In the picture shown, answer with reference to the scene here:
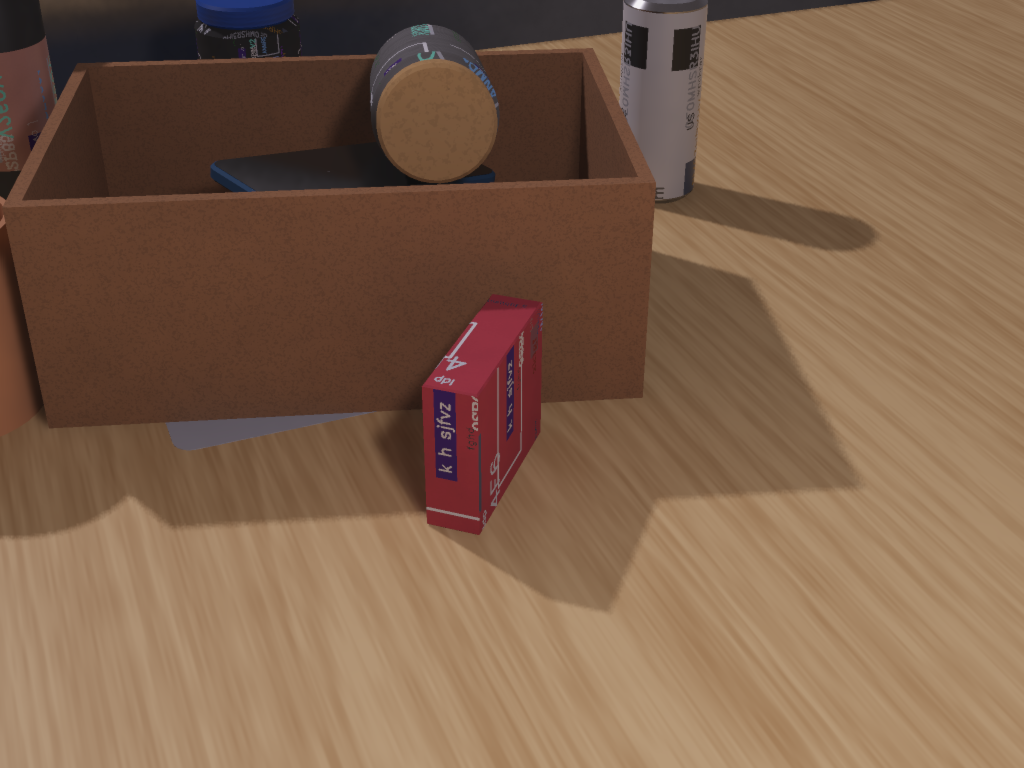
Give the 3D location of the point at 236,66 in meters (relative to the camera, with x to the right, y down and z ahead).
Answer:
(-0.159, -0.184, 0.790)

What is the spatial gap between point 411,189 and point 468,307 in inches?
2.65

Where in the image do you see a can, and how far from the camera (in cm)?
(664, 87), 86.7 cm

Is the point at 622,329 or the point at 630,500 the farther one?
the point at 622,329

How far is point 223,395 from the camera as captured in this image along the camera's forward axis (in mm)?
682

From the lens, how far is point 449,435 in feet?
1.923

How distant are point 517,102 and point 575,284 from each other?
0.637ft

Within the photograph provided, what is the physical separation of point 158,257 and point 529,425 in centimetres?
19.2

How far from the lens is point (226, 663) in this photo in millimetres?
541

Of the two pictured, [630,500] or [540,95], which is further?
[540,95]

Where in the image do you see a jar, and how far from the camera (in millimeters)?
(432, 104), 676 millimeters

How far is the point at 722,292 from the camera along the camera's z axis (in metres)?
0.807

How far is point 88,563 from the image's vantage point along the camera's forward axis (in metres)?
0.593

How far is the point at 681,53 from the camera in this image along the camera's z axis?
2.812 feet

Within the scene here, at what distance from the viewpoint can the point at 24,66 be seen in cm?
83.1

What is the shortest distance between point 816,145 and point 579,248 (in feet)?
1.339

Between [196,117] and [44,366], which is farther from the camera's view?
[196,117]

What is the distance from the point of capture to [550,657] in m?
0.544

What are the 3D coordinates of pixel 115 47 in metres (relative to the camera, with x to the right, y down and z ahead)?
(-0.353, -0.299, 1.216)
